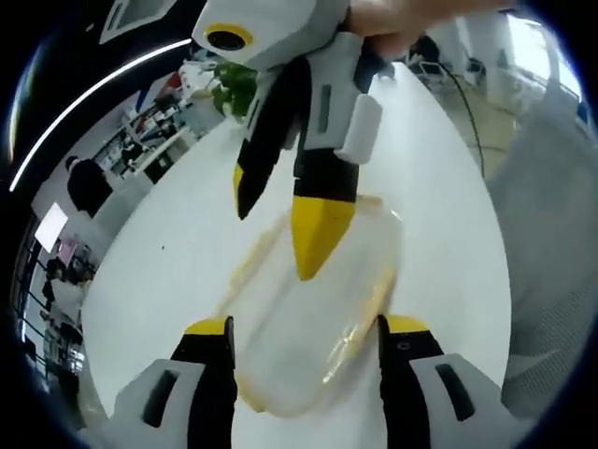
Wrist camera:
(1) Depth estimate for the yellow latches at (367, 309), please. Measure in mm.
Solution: around 171 millimeters
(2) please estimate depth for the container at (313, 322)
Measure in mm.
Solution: around 179 millimeters
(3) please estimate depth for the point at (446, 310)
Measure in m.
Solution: around 0.14 meters
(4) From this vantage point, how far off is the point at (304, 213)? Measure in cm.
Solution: around 9 centimeters
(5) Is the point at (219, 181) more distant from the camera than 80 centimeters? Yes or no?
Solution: no
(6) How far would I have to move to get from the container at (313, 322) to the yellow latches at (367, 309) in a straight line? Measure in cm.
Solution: around 5 centimeters
